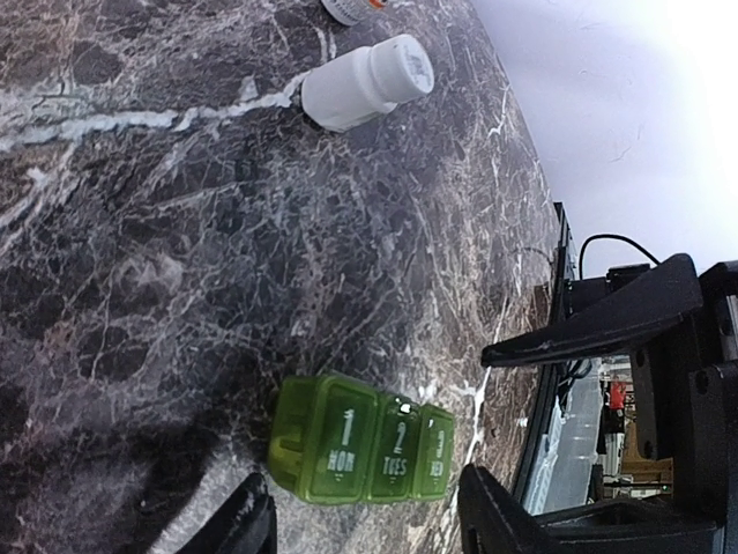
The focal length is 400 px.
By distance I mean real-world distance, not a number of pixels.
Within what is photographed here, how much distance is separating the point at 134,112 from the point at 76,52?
0.092ft

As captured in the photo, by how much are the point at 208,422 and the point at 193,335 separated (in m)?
0.026

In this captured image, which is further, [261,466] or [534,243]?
[534,243]

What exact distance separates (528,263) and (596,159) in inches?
12.31

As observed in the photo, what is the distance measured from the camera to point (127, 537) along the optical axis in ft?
0.254

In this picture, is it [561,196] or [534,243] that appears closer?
[534,243]

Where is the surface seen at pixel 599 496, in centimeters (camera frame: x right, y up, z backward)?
(53.5, -50.2, -70.9)

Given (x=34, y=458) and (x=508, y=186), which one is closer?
(x=34, y=458)

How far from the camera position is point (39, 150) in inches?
2.91

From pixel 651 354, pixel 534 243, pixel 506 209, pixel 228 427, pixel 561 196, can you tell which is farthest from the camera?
pixel 561 196

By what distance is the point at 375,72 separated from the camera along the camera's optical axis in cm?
13.2

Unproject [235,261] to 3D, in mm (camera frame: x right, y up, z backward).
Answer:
(-43, 5, -122)

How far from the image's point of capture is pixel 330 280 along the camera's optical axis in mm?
156

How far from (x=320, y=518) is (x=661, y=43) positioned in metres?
0.670

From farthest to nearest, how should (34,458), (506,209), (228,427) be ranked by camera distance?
(506,209) > (228,427) > (34,458)

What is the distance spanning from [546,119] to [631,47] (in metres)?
0.182

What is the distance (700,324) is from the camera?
10.3 cm

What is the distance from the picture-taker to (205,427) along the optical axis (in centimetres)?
10.4

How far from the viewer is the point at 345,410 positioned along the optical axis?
11.7 cm

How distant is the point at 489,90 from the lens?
38.4cm

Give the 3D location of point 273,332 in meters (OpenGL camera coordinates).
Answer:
(-0.032, -0.019, -0.130)

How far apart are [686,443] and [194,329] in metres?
0.174

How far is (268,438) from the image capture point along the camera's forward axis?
121 mm
